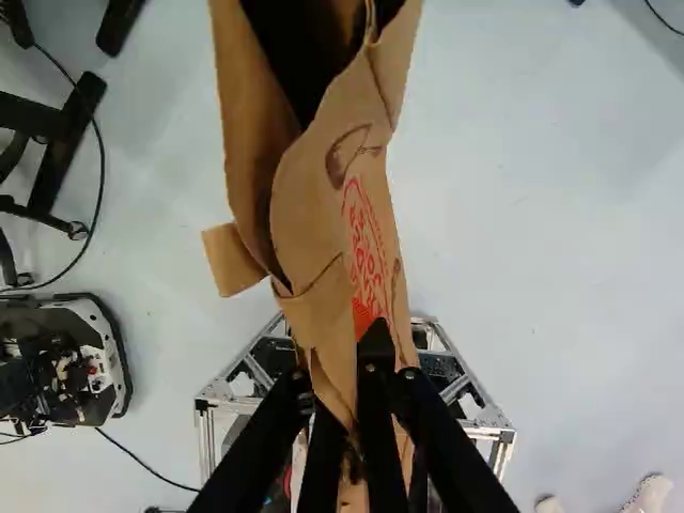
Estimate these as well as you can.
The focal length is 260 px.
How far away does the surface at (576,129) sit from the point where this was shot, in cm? Estimated at 81.1 centimetres.
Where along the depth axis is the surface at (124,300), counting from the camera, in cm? Estimated at 102.2 centimetres.
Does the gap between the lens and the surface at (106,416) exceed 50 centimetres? Yes
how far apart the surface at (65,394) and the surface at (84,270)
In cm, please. roughly 47.0 centimetres
